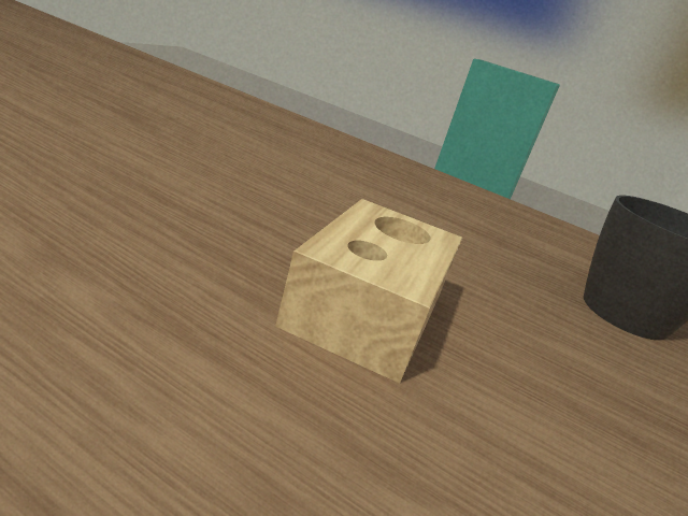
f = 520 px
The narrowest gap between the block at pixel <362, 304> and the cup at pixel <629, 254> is 117 mm.
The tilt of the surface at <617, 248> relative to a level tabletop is 82°.
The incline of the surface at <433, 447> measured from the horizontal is 0°.
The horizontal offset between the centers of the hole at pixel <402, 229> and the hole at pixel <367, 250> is 44 mm.
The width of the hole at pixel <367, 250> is 21 mm.
